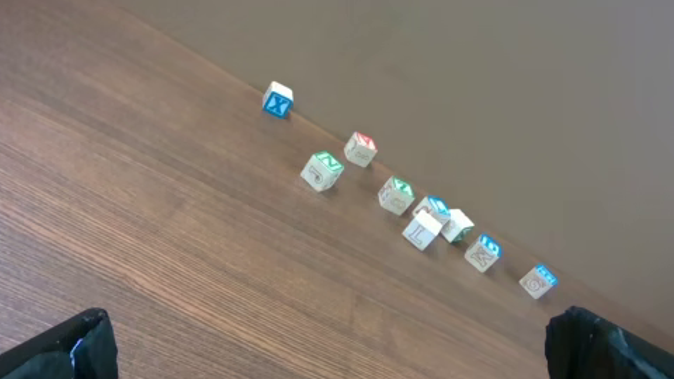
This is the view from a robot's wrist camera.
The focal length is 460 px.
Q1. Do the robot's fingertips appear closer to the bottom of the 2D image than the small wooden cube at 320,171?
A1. Yes.

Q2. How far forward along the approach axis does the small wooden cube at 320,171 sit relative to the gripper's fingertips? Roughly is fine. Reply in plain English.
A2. Moving straight along its axis, the tool tip reaches the level of the small wooden cube at 320,171 after 14in.

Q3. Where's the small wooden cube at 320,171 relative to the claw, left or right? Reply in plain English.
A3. To reach the small wooden cube at 320,171, the hand has to go left.

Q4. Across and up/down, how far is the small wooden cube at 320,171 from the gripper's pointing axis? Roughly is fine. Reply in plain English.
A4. The in-plane displacement from the gripper axis to the small wooden cube at 320,171 amounts to 1in left and 6in down.

